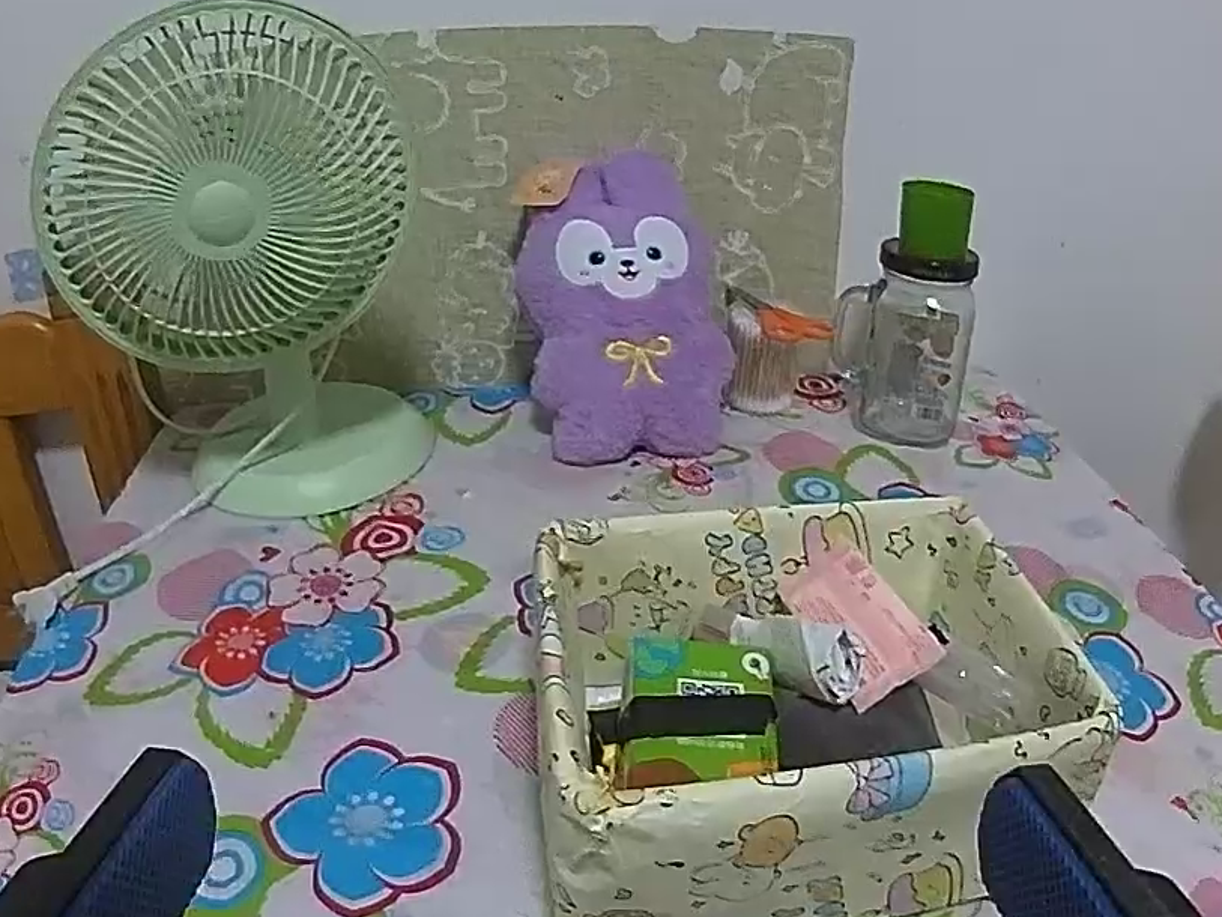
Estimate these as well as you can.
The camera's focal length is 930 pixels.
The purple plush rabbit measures 123 mm across.
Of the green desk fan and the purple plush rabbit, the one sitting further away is the purple plush rabbit.
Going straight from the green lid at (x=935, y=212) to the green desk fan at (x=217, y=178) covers 452 mm.
